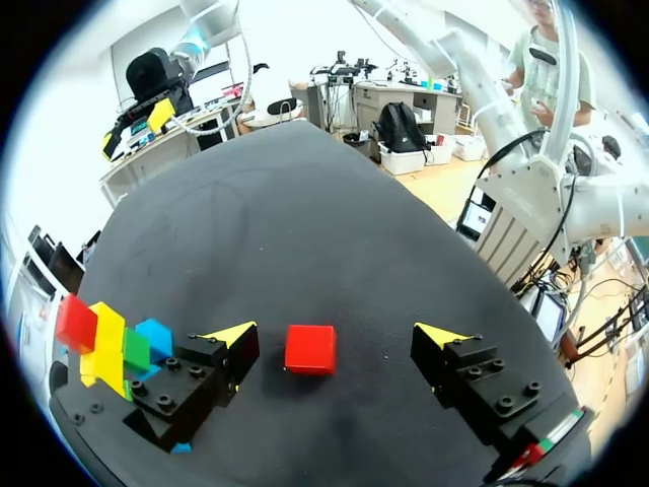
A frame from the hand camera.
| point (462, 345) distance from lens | 66 mm |
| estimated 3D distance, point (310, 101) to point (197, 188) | 2546 mm |
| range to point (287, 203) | 282 mm |
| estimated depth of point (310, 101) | 2226 mm |
